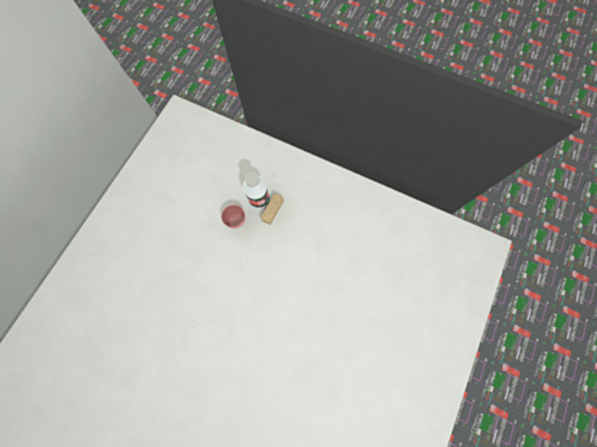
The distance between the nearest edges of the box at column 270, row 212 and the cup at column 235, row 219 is 35 millimeters.
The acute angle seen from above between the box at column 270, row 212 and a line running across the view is 63°.
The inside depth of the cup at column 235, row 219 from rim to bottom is 36 millimeters.
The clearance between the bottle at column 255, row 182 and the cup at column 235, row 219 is 23 millimeters.
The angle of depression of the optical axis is 74°.
